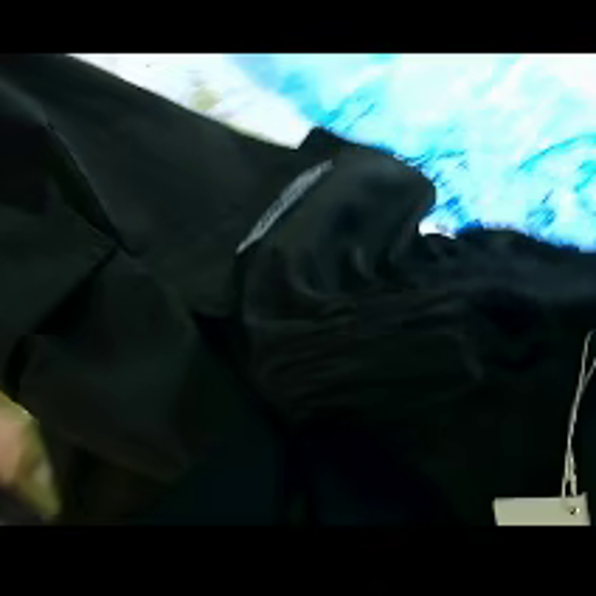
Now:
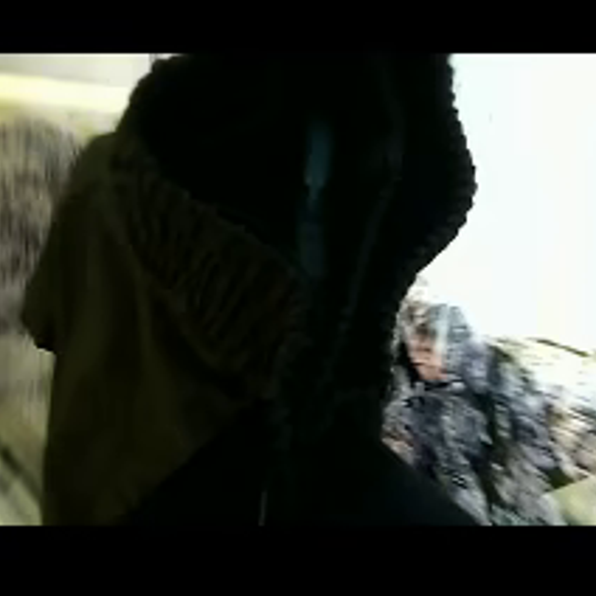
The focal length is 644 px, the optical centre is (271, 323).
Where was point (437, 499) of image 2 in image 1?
on the gripper
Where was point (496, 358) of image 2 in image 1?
out of view
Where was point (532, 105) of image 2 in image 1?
out of view
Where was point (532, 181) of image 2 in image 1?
out of view
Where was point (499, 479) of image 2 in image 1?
out of view
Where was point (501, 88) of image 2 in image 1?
out of view
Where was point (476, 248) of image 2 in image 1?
out of view
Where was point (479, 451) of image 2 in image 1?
out of view
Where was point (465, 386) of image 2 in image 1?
out of view
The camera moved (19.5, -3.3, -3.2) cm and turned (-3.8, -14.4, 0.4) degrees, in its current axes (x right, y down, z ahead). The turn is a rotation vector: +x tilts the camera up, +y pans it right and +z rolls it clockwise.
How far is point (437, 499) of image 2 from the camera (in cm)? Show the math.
In image 1: it moves with the camera, so can't triangulate
Depth ≈ 10.8 cm
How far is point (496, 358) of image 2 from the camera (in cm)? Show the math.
In image 1: out of view, so can't triangulate
Depth ≈ 27.9 cm
